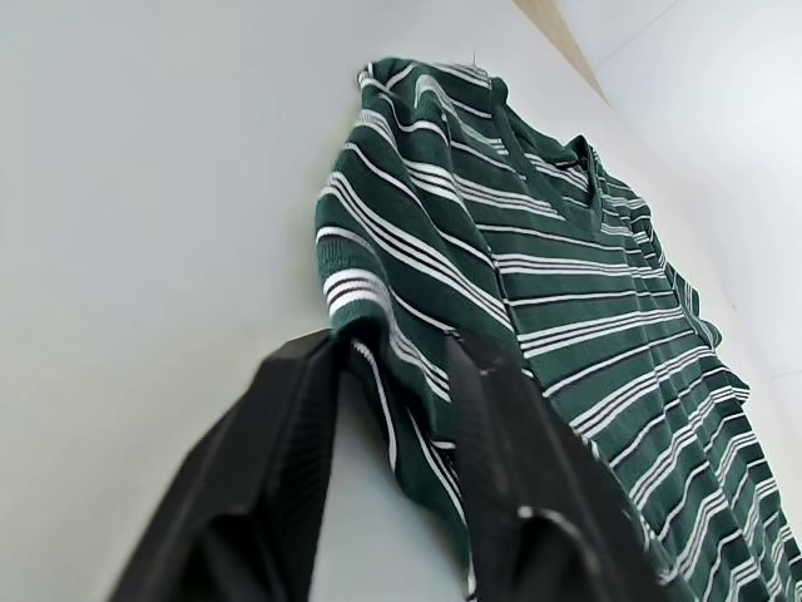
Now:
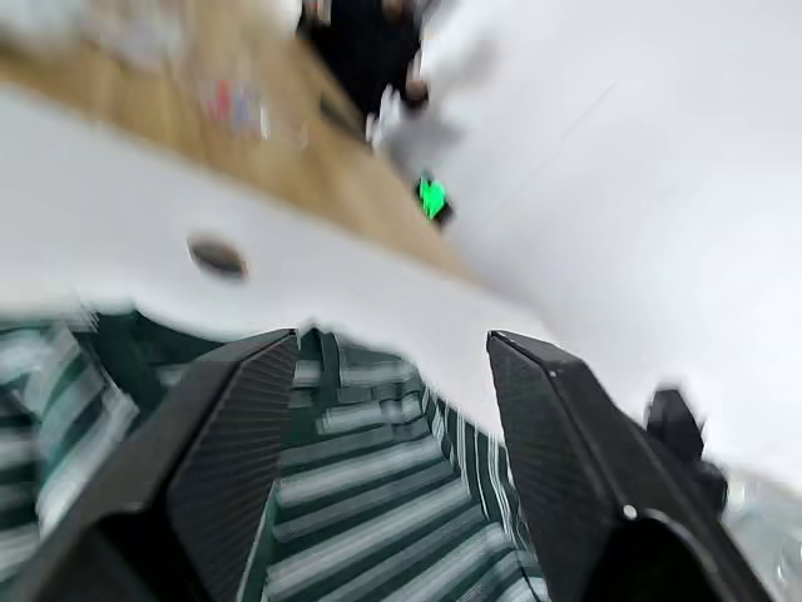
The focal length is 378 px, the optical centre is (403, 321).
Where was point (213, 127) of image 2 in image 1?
out of view
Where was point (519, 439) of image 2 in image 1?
on the gripper
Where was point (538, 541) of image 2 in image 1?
on the gripper
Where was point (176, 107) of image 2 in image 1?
out of view
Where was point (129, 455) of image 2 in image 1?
on the gripper
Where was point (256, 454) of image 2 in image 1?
on the gripper
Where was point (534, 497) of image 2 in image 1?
on the gripper
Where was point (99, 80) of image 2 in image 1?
out of view
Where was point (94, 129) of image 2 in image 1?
out of view
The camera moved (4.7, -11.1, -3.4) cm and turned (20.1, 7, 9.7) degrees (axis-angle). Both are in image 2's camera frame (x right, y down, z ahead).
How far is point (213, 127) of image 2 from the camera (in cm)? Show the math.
Match in image 1: out of view, so can't triangulate
Estimated depth ≈ 46.5 cm
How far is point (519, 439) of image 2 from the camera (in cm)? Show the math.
Match in image 1: it moves with the camera, so can't triangulate
Estimated depth ≈ 8.2 cm
